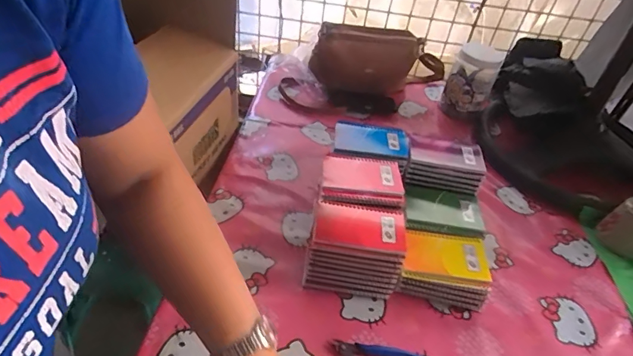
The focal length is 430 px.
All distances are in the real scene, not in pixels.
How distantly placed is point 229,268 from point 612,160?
86.4 centimetres

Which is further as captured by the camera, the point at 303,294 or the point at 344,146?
the point at 344,146

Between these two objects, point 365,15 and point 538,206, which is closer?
point 538,206

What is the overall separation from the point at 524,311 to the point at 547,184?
319mm

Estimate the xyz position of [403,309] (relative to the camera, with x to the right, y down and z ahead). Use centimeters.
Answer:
(12.9, 19.4, 62.8)

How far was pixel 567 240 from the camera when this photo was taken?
29.95 inches

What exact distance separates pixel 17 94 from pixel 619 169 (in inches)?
40.54

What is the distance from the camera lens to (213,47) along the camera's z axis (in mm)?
790

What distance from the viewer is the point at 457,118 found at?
102.1cm

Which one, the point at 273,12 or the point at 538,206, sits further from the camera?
the point at 273,12

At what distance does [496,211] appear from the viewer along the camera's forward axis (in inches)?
31.61

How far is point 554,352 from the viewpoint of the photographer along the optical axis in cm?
60.7

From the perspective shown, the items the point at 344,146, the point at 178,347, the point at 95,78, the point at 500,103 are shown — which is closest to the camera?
the point at 95,78

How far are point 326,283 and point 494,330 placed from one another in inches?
9.95

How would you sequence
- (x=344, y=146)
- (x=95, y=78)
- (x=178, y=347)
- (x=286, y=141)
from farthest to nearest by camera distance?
(x=286, y=141) → (x=344, y=146) → (x=178, y=347) → (x=95, y=78)

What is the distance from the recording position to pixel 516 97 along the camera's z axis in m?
0.975

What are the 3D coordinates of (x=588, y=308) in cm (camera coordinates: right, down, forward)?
(42.3, 20.2, 66.2)

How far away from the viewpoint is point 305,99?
3.331 ft

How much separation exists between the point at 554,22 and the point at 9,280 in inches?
47.06

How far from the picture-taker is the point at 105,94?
12.15 inches

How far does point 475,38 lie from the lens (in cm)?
109.4

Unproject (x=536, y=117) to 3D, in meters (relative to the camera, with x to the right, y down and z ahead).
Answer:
(0.479, -0.131, 0.926)

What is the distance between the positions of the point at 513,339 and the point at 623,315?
0.641 feet
